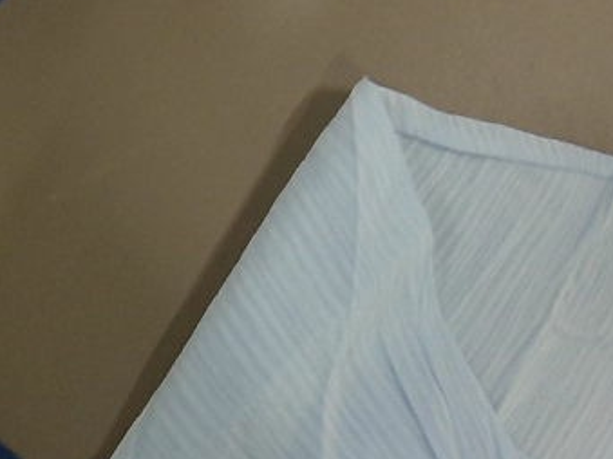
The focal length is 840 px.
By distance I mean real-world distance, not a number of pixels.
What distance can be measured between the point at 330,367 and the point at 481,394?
73 mm

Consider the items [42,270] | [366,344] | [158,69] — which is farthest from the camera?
[366,344]

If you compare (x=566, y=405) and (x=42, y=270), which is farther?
(x=566, y=405)

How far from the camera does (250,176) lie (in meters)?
0.327

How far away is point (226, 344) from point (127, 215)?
6.2cm

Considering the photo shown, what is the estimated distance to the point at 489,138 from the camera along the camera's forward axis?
0.379 meters

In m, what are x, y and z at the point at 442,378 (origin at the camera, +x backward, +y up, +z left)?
(-0.362, -0.062, -0.056)

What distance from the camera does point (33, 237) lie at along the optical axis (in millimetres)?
289

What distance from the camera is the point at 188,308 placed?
313mm

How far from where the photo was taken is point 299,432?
0.331m

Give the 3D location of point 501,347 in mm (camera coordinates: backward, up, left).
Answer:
(-376, -51, -83)

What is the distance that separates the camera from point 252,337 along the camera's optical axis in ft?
1.063

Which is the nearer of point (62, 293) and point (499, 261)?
point (62, 293)

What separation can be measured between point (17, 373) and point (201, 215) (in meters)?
0.088

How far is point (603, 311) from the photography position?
402 mm

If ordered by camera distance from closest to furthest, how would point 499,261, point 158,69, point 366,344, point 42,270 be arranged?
point 42,270, point 158,69, point 366,344, point 499,261

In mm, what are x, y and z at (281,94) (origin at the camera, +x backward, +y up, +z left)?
(-335, 54, 10)

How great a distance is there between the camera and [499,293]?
0.377m

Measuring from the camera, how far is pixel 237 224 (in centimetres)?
32.4

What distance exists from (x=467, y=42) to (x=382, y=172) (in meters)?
0.074

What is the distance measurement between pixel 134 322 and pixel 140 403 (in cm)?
3.0

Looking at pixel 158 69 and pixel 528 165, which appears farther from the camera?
pixel 528 165

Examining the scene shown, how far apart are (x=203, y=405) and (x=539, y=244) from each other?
0.557ft
